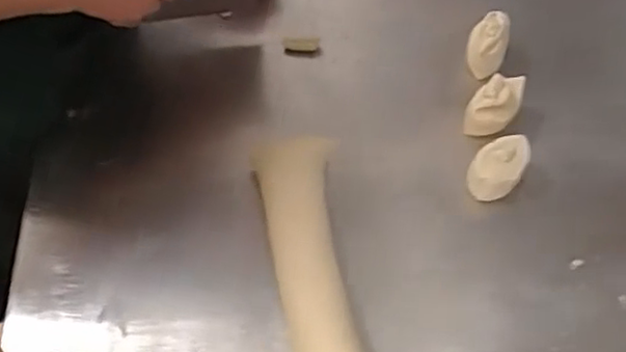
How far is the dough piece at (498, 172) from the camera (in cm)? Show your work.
Opposite edges: (518, 134), (480, 202)
True size ≈ 7.2 cm
Size in the image = √((518 - 480)² + (202 - 134)²) = 78 px
Focal length ≈ 680 px
Distance from the camera = focal length × true size / size in the image = 680 × 7.2 / 78 = 62.8 cm
